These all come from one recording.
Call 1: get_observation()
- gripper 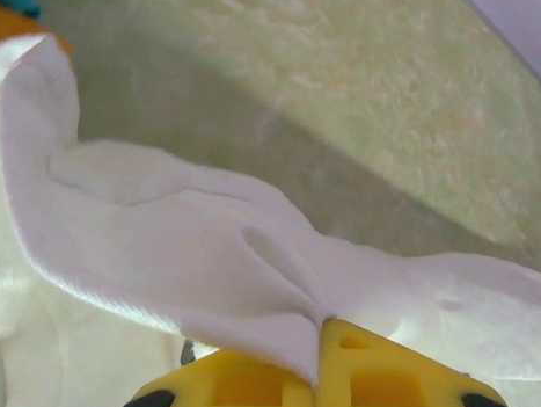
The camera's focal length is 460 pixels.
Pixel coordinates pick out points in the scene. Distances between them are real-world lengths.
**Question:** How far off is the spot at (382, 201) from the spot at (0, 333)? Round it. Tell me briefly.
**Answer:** Roughly 0.27 m in a straight line.

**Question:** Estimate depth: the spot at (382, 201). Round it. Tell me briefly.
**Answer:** 0.37 m.

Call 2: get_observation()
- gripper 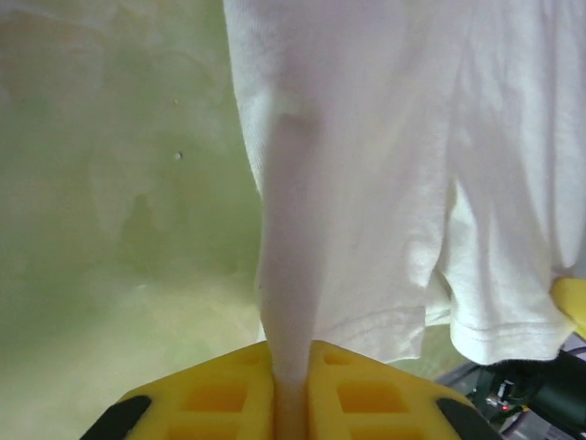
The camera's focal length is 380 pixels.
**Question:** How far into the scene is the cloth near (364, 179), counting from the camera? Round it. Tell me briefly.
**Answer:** Depth: 0.14 m.

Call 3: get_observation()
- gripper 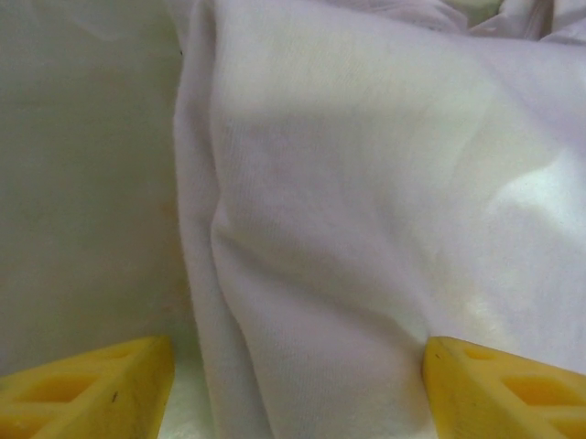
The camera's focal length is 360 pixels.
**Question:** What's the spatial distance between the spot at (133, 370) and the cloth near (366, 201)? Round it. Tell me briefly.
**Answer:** Somewhere around 0.07 m.

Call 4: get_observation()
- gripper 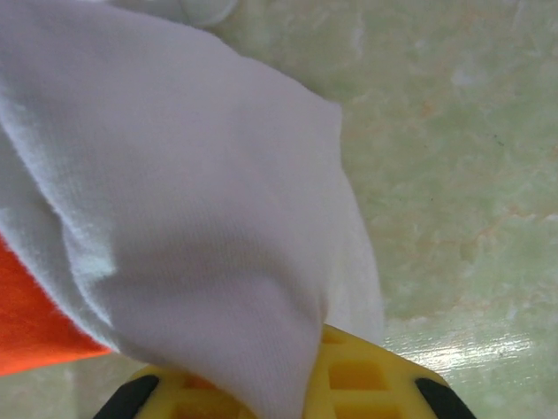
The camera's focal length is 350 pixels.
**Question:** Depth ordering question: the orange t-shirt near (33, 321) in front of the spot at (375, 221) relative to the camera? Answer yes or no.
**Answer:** yes

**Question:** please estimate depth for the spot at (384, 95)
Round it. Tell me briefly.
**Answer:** Around 0.31 m.

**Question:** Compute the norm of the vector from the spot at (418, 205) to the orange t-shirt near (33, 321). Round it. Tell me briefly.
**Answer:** About 0.30 m.

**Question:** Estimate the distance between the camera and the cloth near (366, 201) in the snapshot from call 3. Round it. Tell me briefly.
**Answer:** Somewhere near 0.09 m.

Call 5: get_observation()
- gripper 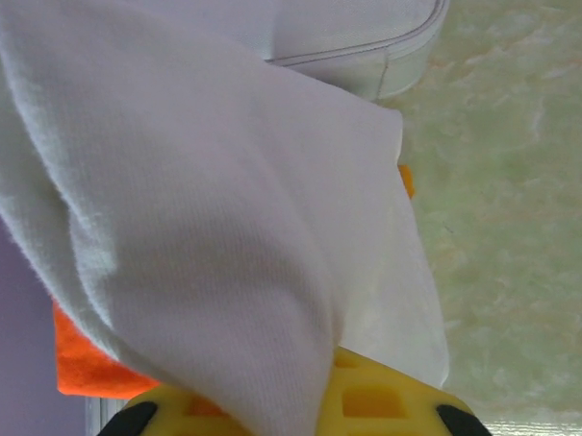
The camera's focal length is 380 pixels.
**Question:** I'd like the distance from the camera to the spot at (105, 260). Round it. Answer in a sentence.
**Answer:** It's 0.06 m away.

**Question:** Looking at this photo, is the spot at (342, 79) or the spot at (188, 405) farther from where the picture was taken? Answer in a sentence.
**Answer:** The spot at (342, 79) lies farther out.

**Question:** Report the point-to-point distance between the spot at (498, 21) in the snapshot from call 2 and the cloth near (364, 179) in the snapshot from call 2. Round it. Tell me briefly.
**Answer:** About 0.11 m apart.

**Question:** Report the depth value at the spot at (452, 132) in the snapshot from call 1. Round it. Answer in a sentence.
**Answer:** Its depth is about 0.43 m.

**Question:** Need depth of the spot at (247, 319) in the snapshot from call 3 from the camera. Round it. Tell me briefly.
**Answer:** Around 0.08 m.

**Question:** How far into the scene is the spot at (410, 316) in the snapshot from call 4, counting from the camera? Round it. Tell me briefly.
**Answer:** About 0.30 m from the camera.

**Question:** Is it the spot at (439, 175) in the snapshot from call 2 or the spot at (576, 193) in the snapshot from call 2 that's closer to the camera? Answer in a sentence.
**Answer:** The spot at (439, 175) in the snapshot from call 2 is closer.

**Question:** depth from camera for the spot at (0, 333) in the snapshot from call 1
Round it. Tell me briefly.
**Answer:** Depth: 0.20 m.

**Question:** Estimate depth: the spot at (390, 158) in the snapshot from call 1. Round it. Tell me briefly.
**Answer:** Looks like 0.38 m.

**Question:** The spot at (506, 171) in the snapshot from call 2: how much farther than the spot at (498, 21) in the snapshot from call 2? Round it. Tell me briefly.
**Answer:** 0.03 m, approximately.

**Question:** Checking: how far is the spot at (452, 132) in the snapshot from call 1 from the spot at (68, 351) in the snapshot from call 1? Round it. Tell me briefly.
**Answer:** 0.37 m or so.

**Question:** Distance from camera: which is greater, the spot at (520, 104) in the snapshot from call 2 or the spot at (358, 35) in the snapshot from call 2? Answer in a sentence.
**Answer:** That would be the spot at (520, 104) in the snapshot from call 2.

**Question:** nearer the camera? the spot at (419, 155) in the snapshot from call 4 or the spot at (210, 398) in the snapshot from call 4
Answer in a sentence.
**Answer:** The spot at (210, 398) in the snapshot from call 4 sits closer.

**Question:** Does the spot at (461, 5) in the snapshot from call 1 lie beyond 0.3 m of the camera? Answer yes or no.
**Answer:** yes

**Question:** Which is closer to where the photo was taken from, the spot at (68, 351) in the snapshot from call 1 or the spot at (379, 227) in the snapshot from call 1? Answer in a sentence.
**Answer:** The spot at (68, 351) in the snapshot from call 1 is in front.

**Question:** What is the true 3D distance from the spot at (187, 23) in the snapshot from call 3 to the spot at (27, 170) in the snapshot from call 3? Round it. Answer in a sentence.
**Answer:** I'd say 0.05 m.

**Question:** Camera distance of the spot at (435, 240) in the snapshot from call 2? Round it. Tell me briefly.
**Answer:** Estimated at 0.17 m.

